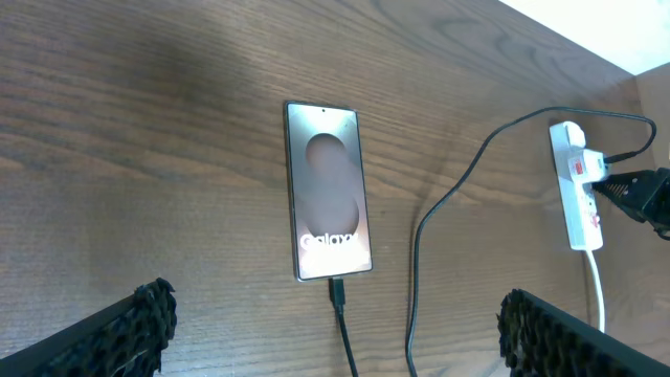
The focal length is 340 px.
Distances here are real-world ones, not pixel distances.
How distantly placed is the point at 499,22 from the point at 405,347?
519 mm

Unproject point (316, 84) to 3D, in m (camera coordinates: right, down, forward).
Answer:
(-0.021, -0.106, 0.345)

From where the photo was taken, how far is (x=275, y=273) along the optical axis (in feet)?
0.939

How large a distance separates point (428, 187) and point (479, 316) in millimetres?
163

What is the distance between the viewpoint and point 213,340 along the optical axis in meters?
0.253

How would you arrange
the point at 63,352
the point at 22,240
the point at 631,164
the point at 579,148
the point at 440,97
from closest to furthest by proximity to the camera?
the point at 63,352
the point at 22,240
the point at 440,97
the point at 579,148
the point at 631,164

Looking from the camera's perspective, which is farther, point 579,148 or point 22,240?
point 579,148

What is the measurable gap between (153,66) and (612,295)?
731mm

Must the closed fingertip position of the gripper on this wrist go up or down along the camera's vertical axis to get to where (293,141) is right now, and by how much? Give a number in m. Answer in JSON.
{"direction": "up", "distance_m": 0.077}

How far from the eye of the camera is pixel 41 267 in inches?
8.34

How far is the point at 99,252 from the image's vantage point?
0.750 feet

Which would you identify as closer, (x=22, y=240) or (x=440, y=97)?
(x=22, y=240)

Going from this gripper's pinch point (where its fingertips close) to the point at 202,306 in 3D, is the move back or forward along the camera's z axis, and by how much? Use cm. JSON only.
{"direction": "forward", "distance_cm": 15.9}

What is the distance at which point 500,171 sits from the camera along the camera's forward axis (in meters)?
0.472

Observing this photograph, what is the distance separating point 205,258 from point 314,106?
172mm

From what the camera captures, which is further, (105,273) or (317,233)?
(317,233)

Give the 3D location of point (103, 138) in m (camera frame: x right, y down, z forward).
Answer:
(-0.169, -0.036, 0.242)

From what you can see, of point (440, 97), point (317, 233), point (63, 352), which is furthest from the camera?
point (440, 97)

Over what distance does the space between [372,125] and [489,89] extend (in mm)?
238

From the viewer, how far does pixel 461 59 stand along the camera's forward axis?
47.8 centimetres

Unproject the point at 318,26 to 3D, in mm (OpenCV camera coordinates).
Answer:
(-20, -173, 361)

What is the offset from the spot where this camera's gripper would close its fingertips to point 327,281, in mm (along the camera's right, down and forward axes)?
(-9, 50, 214)

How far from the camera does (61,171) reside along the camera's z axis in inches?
8.91

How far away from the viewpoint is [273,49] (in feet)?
1.075

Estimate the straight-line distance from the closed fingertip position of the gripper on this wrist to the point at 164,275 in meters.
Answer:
0.197

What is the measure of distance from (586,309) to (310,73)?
53.5 cm

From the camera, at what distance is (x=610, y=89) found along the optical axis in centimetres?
73.5
